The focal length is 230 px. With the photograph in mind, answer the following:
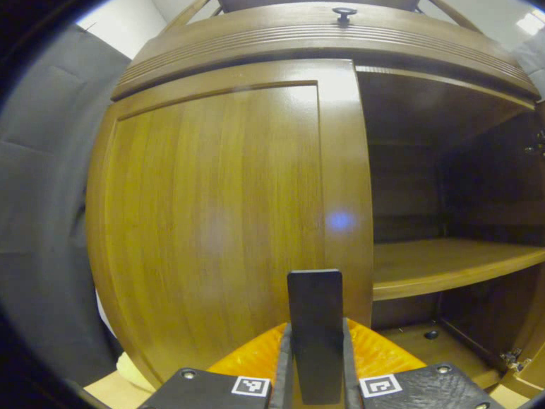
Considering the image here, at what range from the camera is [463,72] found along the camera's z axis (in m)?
0.090

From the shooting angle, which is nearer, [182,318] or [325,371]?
[325,371]

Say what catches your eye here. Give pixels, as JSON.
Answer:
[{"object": "bare wooden shelf", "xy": [454, 263]}]

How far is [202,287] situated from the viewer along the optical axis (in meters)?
0.113

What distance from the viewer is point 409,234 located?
0.296 m

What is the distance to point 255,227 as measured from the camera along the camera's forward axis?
0.359 feet

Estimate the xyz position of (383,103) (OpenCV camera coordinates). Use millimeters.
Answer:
(89, -98, 156)

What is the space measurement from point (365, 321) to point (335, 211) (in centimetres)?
6.7

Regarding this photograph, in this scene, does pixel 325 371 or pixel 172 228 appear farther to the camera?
pixel 172 228

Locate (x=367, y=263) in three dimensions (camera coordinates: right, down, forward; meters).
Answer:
(0.045, 0.033, 0.099)

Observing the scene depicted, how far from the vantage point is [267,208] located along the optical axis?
4.28 inches

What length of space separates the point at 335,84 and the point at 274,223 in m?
0.092

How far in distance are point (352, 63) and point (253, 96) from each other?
0.064 metres

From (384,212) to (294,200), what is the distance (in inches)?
9.88

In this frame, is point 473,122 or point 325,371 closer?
point 325,371

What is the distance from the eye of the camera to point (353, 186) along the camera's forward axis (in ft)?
0.334

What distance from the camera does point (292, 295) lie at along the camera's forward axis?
0.086 meters

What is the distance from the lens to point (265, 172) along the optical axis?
11.0 centimetres
